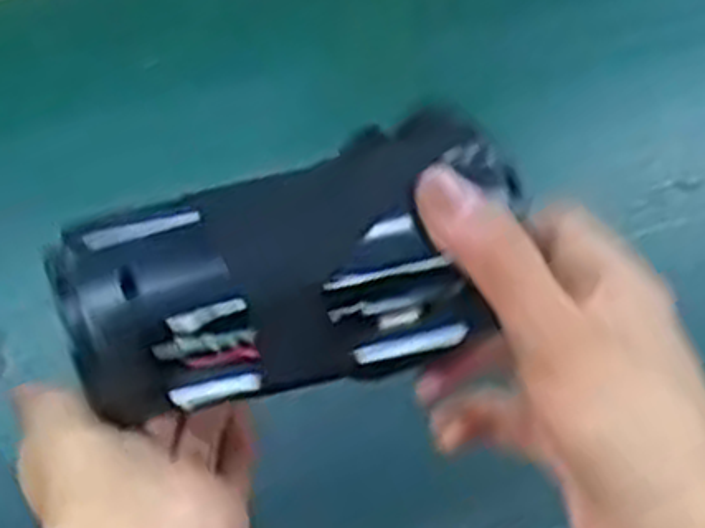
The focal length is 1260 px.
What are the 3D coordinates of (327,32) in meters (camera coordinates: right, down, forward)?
(-0.017, -0.153, 0.847)

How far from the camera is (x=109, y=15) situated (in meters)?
0.80

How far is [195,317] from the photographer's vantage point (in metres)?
0.36

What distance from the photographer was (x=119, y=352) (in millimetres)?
363

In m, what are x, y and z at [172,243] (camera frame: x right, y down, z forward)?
(-0.053, -0.006, 0.367)

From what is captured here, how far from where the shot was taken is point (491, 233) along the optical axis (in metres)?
0.36

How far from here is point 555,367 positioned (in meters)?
0.36

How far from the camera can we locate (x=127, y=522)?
35.0 centimetres

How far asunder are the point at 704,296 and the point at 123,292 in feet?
1.25

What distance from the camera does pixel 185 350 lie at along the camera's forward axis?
14.57 inches

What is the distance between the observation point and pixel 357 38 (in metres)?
0.85

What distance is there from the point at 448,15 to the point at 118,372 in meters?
0.56

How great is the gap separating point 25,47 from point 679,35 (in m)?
0.40

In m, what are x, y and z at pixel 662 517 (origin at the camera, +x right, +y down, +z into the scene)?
(0.086, 0.070, 0.346)

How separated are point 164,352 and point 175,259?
1.10 inches

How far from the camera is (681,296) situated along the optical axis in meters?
0.65

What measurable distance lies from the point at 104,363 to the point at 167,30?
48.4cm
